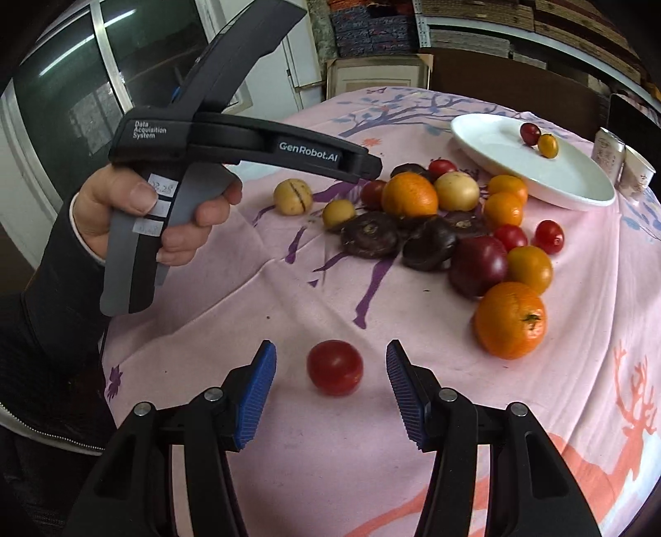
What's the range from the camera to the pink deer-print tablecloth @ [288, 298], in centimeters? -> Estimated at 18.1 centimeters.
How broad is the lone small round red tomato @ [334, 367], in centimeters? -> Around 2.9 centimeters across.
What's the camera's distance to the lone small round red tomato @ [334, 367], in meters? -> Roughly 0.121 meters.
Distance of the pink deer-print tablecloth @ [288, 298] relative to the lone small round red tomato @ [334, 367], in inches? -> Looks like 2.9 inches.
